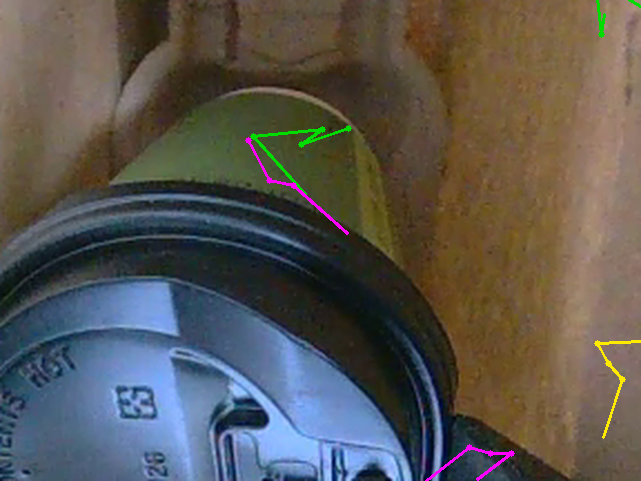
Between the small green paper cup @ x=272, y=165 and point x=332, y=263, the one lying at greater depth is the small green paper cup @ x=272, y=165.
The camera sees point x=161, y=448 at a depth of 125mm.
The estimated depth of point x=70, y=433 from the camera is 125mm.
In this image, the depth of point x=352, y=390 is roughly 117mm.
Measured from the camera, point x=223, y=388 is 120mm away.
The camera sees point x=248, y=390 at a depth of 119mm.
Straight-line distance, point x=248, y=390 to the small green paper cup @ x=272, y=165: 51mm.
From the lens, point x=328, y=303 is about 125mm away.
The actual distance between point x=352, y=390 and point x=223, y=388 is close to 18mm.
